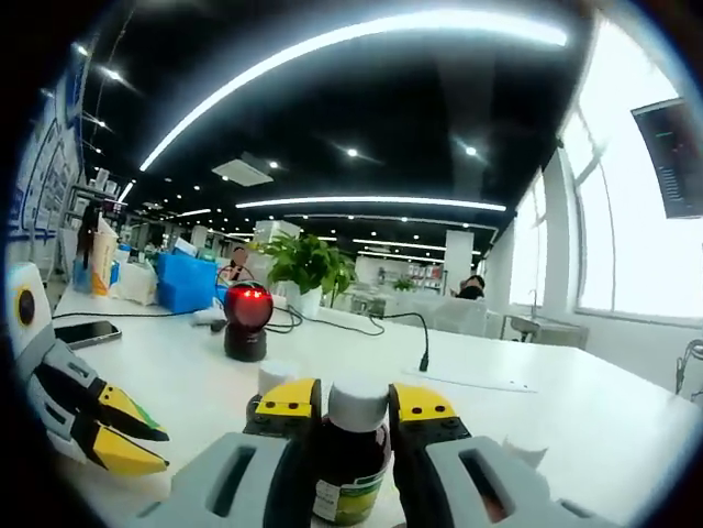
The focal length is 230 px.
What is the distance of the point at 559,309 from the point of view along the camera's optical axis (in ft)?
4.906

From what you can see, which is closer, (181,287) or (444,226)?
(181,287)

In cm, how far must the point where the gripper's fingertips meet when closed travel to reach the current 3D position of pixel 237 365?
30.0

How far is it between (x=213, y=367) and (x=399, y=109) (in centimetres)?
284.2

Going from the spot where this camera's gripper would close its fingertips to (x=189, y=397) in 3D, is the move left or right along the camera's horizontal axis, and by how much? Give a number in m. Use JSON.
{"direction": "left", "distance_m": 0.216}

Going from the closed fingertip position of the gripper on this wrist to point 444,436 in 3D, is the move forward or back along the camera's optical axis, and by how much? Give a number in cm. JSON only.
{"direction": "back", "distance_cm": 6.8}

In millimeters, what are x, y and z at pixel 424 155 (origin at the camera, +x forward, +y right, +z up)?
(2935, 872, 1647)

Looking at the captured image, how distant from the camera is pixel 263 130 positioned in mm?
2663

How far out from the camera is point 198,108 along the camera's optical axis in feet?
5.697

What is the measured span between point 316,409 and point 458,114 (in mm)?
2942

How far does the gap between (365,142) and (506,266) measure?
10.763ft

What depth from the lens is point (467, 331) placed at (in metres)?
1.010

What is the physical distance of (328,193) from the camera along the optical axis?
14.186ft

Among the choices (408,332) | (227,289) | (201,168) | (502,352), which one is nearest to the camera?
(227,289)

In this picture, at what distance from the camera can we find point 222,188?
4357 mm

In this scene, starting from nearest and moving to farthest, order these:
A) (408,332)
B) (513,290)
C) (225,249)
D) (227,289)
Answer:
(227,289), (408,332), (513,290), (225,249)

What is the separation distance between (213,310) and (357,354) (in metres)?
0.363

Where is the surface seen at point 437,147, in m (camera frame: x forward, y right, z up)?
(2.717, 1.009, 1.673)

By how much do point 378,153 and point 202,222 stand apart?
5.160 metres

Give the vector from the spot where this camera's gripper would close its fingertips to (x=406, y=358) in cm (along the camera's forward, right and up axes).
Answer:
(40.0, 9.4, -15.3)

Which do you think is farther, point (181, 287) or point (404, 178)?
point (404, 178)

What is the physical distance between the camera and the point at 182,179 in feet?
12.726

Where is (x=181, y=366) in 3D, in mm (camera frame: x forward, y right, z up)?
(243, -268, -141)

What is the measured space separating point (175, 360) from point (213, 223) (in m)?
6.278

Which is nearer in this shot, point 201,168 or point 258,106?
point 258,106

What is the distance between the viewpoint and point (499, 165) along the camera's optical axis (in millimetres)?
2718

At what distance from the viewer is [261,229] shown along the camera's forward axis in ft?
14.741
